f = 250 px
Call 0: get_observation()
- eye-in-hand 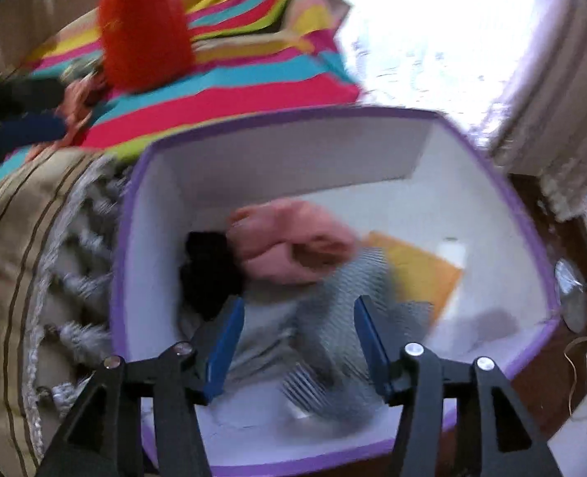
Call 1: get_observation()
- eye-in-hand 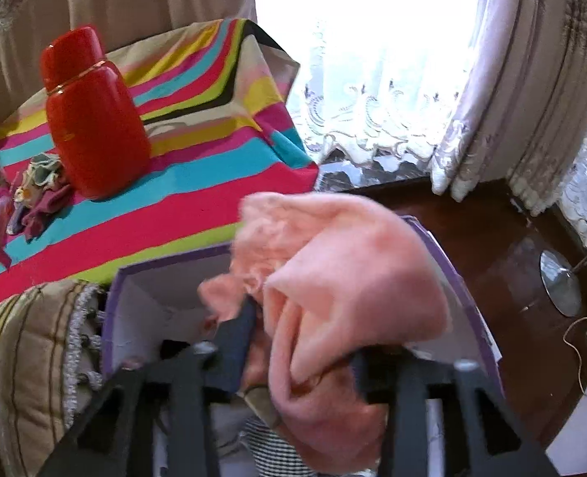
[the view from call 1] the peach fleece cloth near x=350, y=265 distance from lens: 8.1cm
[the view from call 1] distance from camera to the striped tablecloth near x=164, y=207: 26.0cm
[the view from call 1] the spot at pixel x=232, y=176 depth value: 28.8cm
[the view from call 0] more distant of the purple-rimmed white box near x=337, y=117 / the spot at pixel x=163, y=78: the spot at pixel x=163, y=78
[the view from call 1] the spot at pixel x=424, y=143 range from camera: 103.4cm
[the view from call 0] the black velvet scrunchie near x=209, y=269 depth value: 21.8cm
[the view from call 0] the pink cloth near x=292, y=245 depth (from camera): 21.9cm
